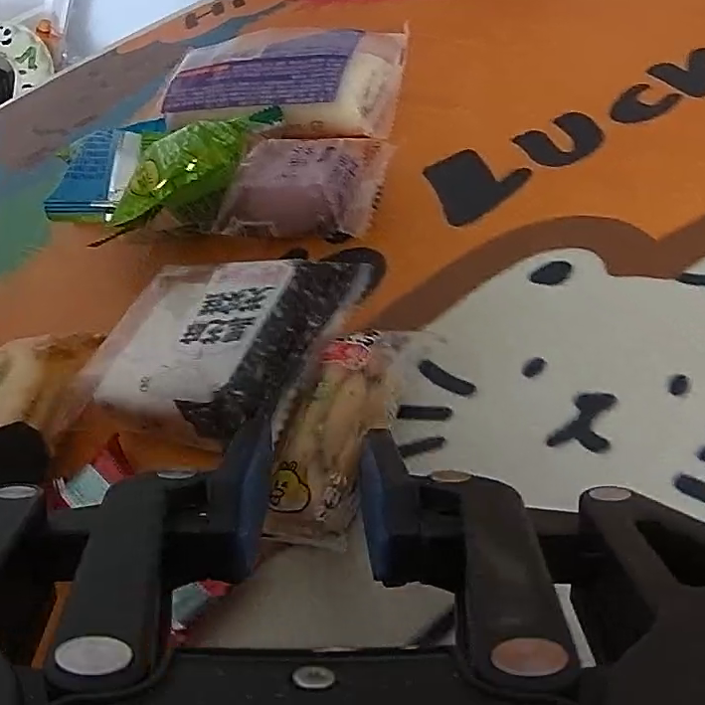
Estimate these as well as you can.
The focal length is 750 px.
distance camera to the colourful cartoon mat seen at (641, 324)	7.0 inches
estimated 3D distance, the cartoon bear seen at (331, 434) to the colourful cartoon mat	3.5 inches
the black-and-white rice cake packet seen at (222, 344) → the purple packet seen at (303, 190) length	3.5 inches
